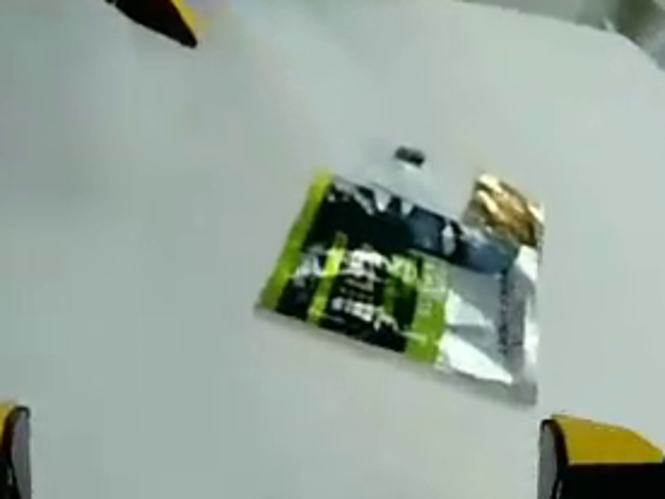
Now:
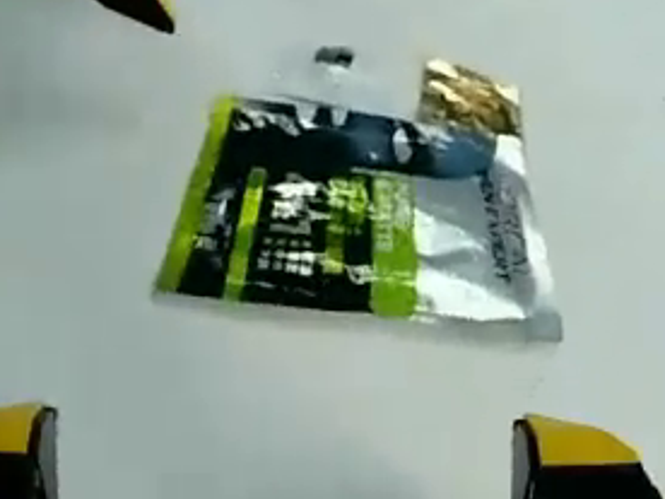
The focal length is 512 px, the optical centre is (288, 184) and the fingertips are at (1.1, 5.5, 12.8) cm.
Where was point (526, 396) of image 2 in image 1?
[509, 437]
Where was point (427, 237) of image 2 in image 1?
[454, 311]
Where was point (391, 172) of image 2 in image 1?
[437, 258]
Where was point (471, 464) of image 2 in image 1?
[460, 488]
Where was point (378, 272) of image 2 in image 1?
[416, 329]
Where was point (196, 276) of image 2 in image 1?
[288, 302]
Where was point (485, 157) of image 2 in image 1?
[508, 260]
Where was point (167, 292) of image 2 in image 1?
[266, 310]
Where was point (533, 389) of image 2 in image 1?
[512, 435]
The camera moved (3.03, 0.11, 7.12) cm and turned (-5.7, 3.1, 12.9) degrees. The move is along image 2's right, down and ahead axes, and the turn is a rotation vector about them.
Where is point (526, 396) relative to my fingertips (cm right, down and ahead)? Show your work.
Match in image 1: (509, 437)
Lens distortion: too large to triangulate
Depth by eye ≈ 16.2 cm
Right of the camera ≈ 8.7 cm
Down from the camera ≈ 7.8 cm
Offset = (right, down, depth) - fingertips = (8.7, 7.8, 16.2) - (1.1, 5.5, 12.8) = (7.6, 2.3, 3.4) cm
Between the fingers? no
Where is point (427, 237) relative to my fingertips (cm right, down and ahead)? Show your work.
Match in image 1: (454, 311)
Lens distortion: too large to triangulate
Depth by eye ≈ 20.5 cm
Right of the camera ≈ 5.7 cm
Down from the camera ≈ 2.2 cm
Offset = (right, down, depth) - fingertips = (5.7, 2.2, 20.5) - (1.1, 5.5, 12.8) = (4.6, -3.3, 7.7) cm
Between the fingers? no
